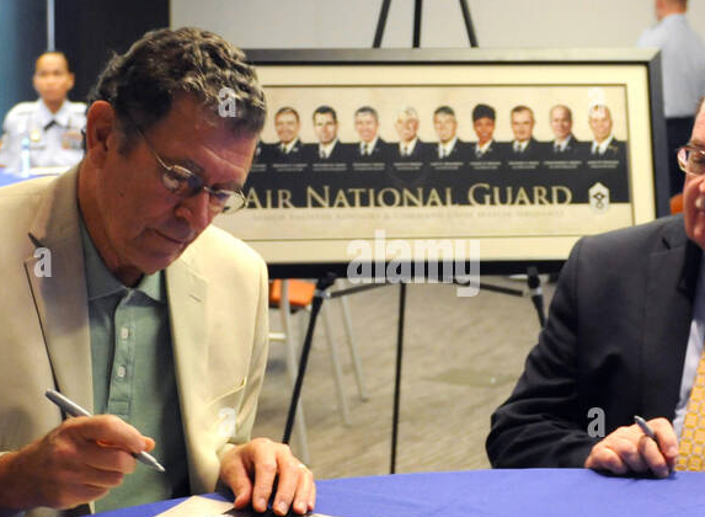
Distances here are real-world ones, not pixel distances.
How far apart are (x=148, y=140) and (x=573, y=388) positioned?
98cm

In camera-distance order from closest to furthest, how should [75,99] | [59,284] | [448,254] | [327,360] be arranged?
[59,284] → [448,254] → [327,360] → [75,99]

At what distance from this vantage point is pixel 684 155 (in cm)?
235

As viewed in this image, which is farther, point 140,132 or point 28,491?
point 140,132

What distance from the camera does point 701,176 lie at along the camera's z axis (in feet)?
7.45

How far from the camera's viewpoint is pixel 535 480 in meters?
1.85

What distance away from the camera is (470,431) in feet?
18.5

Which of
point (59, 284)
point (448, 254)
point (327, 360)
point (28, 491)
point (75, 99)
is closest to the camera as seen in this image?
point (28, 491)

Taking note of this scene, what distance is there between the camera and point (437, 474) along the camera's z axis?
1.93 metres

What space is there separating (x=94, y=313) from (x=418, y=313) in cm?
699

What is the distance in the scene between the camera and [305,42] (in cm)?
1155

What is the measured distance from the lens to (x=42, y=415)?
5.77ft

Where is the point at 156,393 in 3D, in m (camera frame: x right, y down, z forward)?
(-0.28, 0.19, 1.92)

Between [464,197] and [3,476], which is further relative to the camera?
[464,197]

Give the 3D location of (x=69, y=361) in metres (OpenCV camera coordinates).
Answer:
(-0.37, 0.14, 1.78)

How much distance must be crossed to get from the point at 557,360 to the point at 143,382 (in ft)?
2.78

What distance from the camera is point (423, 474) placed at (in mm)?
1881

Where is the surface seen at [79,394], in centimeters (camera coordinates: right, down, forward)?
(-36, 18, 177)

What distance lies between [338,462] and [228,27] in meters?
7.24

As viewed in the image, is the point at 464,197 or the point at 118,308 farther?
the point at 464,197

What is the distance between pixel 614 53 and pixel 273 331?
403 cm

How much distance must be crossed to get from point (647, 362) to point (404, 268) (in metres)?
1.06

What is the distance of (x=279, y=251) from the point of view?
10.6 feet
